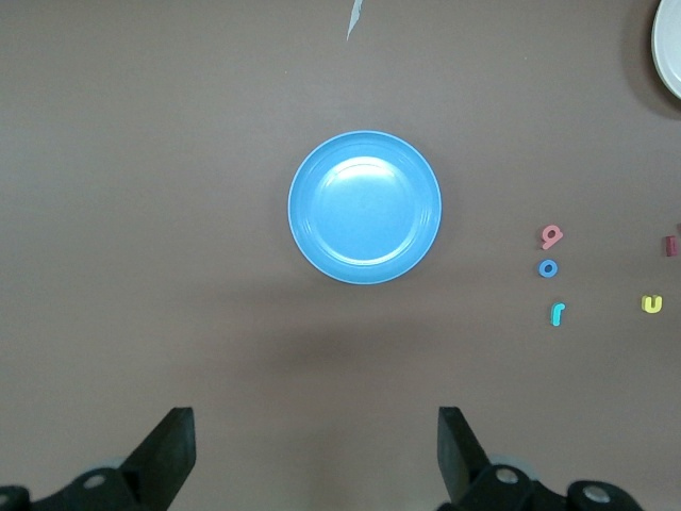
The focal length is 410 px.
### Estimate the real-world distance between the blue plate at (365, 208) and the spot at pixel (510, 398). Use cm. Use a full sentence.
Taking depth into account, the blue plate at (365, 208) and the spot at pixel (510, 398) are 35.2 cm apart.

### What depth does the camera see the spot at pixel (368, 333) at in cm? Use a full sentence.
The spot at pixel (368, 333) lies at roughly 58.6 cm from the camera.

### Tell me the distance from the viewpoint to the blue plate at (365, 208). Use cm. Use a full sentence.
The range from the camera to the blue plate at (365, 208) is 55.1 cm.

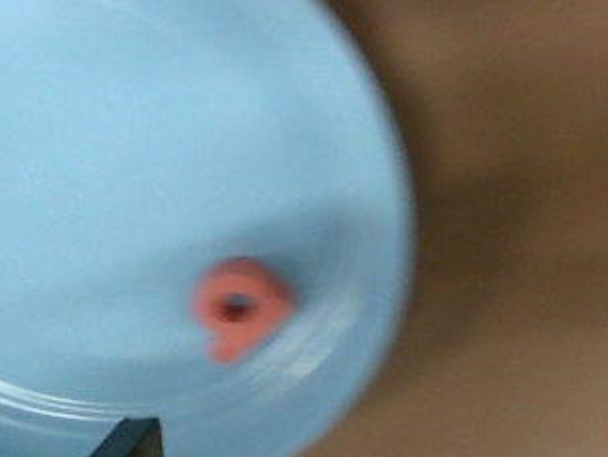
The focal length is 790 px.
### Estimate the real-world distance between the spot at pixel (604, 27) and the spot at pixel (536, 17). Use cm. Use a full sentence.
Taking depth into account, the spot at pixel (604, 27) and the spot at pixel (536, 17) are 1.9 cm apart.

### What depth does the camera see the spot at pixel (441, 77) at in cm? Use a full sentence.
The spot at pixel (441, 77) lies at roughly 21.5 cm from the camera.

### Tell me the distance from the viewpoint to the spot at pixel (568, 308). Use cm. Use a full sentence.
The range from the camera to the spot at pixel (568, 308) is 24.2 cm.

